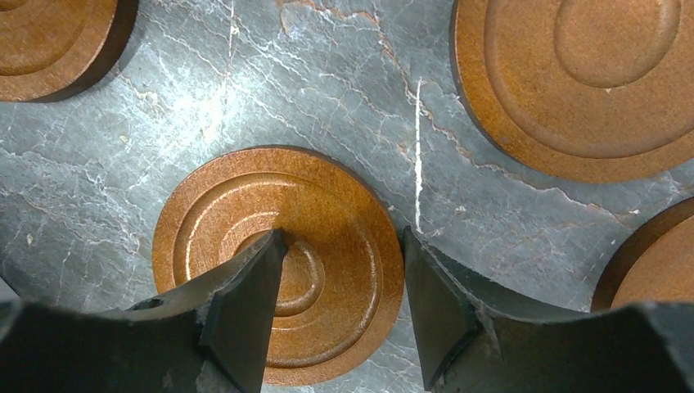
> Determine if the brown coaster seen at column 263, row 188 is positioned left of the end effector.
Yes
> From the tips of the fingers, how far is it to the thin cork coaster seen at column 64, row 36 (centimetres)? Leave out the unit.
13.6
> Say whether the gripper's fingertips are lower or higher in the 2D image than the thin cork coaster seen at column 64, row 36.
Lower
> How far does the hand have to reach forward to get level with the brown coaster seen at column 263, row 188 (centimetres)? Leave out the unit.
1.5
